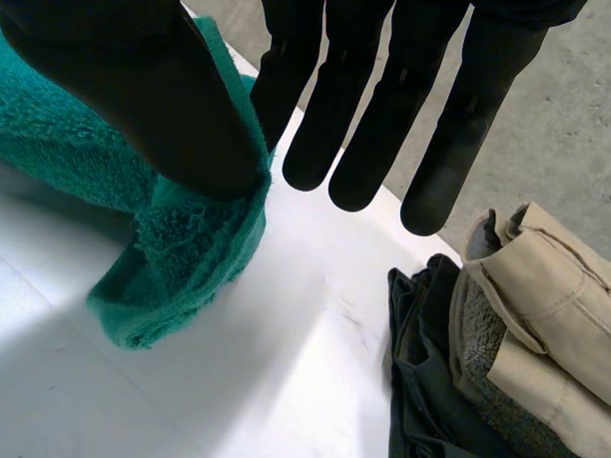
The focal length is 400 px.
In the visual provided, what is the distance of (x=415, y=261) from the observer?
0.474 meters

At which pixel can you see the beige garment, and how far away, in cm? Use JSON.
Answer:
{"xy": [544, 306], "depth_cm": 18.9}

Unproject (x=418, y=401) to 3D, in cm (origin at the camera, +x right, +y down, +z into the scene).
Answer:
(7.0, 10.6, 24.3)

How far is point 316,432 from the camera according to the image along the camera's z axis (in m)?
0.205

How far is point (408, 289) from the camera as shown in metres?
0.354

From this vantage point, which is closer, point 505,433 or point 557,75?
point 505,433

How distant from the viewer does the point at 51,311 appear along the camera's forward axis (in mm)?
157

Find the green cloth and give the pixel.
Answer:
(174, 255)

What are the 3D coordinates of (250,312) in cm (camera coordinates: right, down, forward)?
(-3.3, 4.9, 23.3)

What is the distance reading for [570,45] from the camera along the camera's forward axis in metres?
0.509

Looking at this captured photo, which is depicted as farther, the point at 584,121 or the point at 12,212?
the point at 584,121

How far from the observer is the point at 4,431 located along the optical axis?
0.125 metres

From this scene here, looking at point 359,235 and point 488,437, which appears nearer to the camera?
point 488,437

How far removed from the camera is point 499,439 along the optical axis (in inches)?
9.38

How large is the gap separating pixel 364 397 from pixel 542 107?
0.502 meters

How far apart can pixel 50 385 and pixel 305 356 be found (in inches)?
5.31

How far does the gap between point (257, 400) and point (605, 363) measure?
0.531 ft

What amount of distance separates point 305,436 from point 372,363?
0.092 meters

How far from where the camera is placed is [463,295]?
0.319 meters
